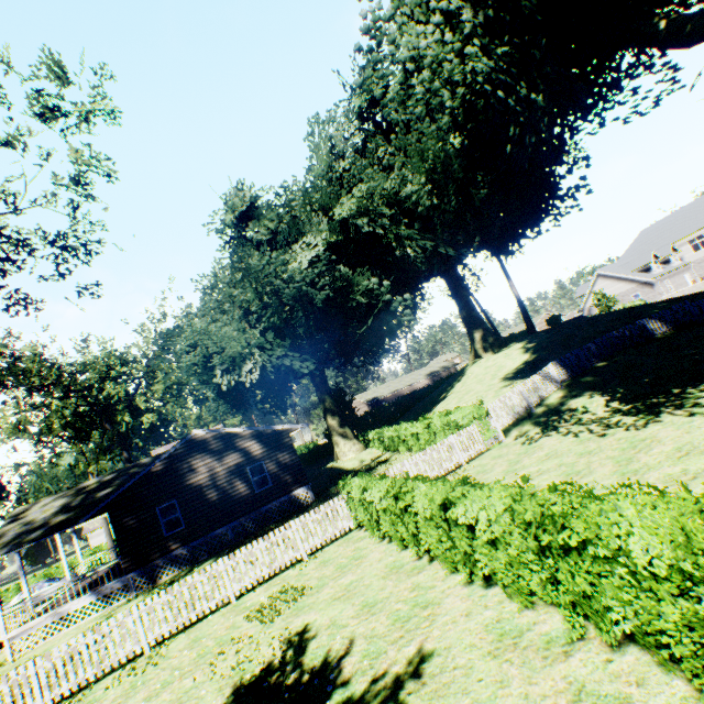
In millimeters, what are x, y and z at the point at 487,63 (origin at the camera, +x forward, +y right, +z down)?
(11062, 4269, -9075)

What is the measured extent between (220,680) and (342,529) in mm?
6015

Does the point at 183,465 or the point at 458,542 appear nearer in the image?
the point at 458,542

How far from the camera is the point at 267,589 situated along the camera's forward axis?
1119 centimetres

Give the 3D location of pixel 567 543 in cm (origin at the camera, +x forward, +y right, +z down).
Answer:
(456, 279, 249)

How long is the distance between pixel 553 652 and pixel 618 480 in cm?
536

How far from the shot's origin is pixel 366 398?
63.1 meters

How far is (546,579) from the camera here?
16.7ft

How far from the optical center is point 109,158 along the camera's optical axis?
14.4 meters

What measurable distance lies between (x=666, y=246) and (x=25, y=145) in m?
66.6

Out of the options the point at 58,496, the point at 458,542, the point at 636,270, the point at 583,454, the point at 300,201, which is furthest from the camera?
the point at 636,270

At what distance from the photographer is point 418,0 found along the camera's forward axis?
11883mm

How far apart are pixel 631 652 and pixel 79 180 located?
19.2m

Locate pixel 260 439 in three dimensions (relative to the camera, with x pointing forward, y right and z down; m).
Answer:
(21.83, -5.70, 5.42)

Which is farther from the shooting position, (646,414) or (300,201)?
(300,201)

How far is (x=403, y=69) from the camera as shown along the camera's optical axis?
517 inches

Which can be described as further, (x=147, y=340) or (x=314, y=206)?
(x=147, y=340)

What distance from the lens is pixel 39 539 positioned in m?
16.8

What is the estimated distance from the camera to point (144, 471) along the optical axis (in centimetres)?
1900

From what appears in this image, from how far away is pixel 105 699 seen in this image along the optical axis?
873 cm

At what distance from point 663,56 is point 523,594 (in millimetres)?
25137

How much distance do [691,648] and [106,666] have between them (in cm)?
1344

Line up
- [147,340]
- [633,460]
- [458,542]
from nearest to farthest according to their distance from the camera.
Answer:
[458,542] < [633,460] < [147,340]
